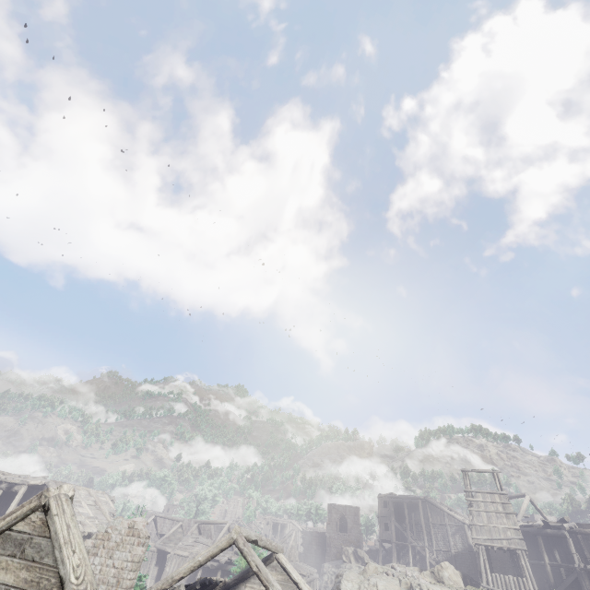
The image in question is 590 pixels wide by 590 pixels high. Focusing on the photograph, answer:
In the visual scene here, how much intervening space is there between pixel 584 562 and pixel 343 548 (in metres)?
27.8

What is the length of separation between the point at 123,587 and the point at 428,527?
44426mm

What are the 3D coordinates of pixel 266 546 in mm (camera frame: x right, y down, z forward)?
(-1394, 12454, 14625)

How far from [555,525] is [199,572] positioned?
36.2 meters

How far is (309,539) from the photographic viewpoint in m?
55.9

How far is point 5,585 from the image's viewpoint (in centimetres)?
531

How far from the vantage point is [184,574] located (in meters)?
12.2

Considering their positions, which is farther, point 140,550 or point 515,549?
point 515,549

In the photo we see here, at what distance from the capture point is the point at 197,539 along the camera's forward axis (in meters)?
37.4

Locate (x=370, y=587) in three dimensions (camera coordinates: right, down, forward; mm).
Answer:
(5444, 21208, 21375)

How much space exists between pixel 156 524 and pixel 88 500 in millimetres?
20048

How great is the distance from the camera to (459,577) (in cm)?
2383

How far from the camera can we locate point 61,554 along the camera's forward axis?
5.32 meters

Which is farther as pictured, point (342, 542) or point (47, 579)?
point (342, 542)

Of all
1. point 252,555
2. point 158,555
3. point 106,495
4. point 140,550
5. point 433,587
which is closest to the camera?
point 252,555

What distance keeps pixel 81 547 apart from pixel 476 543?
31535 millimetres

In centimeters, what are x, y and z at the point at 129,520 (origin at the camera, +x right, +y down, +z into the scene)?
(-853, 1162, 1520)

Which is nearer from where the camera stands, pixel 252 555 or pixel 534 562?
pixel 252 555

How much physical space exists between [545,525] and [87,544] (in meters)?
37.3

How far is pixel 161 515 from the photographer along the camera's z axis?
43.0 metres

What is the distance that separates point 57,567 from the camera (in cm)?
524

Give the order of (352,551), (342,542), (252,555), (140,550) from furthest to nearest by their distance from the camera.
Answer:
1. (342,542)
2. (352,551)
3. (140,550)
4. (252,555)

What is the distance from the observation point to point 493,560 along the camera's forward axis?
1216 inches
